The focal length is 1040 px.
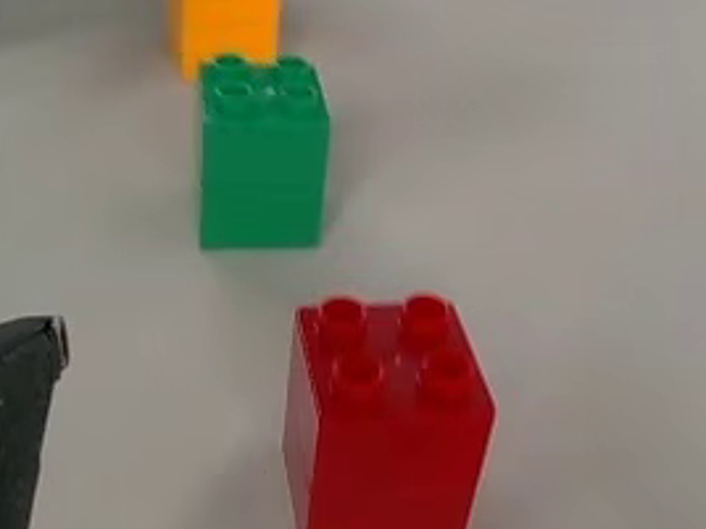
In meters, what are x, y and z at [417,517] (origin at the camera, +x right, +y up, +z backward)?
(0.012, -0.047, -0.195)

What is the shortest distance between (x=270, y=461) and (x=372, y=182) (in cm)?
11.4

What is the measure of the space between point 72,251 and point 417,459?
124mm

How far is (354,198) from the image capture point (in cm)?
30.0

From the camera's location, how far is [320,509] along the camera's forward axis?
0.19 m

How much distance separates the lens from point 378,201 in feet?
0.98

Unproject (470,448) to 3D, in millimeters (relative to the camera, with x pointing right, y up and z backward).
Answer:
(21, -33, -186)

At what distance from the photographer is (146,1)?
385 millimetres

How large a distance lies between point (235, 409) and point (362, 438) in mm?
55

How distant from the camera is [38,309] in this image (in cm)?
24.9

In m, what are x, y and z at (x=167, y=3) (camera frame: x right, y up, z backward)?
(-0.069, 0.097, -0.385)

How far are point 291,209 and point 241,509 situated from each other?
0.09 m

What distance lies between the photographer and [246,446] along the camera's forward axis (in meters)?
0.22

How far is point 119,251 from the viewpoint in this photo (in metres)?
0.27

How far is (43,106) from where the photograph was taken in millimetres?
323

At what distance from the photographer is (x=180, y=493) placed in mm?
207
